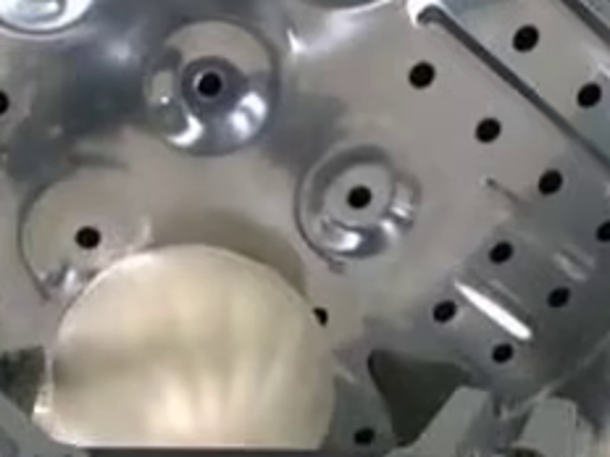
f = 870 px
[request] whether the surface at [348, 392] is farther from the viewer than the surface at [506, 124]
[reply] yes
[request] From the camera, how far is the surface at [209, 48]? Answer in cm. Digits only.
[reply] 20.7
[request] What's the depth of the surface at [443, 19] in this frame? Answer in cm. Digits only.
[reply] 21.6
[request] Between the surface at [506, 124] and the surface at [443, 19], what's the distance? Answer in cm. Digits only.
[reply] 3.4
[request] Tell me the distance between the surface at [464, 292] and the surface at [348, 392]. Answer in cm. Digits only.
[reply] 5.0
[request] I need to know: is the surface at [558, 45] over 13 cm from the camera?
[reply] yes
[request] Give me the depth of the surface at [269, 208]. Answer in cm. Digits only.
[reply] 22.9
